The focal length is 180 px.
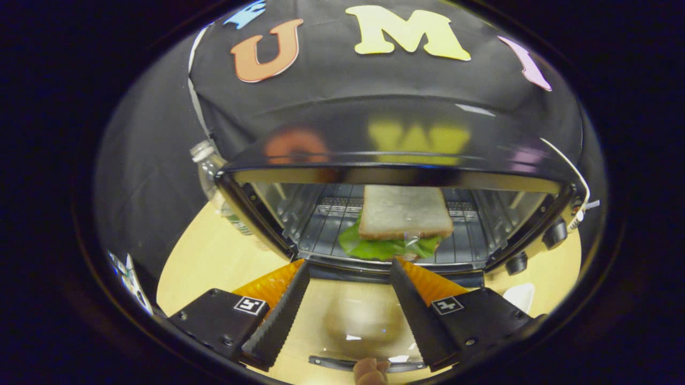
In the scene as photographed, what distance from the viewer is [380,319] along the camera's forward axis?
0.156m

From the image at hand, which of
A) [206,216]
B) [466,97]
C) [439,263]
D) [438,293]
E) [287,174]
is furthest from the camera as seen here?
[206,216]

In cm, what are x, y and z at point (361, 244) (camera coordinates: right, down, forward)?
(2.3, 7.4, 22.2)

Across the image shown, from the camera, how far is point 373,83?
40.2cm

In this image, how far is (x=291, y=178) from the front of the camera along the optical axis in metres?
0.112

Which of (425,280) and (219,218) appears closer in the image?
(425,280)

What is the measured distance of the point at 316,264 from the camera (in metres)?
0.211

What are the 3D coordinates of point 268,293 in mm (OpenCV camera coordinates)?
(-47, 68, 83)

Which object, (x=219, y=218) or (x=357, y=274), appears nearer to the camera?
(x=357, y=274)

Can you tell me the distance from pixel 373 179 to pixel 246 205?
0.393 ft

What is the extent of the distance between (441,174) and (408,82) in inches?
18.73

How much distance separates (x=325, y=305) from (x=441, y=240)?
186 mm

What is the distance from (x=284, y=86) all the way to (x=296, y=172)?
1.832 ft

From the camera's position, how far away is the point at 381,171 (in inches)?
3.69

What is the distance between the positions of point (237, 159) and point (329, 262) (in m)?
0.173

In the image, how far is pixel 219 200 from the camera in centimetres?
25.0

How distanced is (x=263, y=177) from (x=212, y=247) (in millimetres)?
361

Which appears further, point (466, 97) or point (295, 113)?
point (295, 113)

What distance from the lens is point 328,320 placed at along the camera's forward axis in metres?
0.163

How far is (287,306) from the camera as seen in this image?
0.077m

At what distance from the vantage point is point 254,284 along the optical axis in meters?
0.090

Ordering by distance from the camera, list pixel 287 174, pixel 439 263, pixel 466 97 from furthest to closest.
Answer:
pixel 466 97 > pixel 439 263 > pixel 287 174

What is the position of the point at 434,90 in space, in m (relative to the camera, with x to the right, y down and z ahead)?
(0.259, -0.347, 0.355)
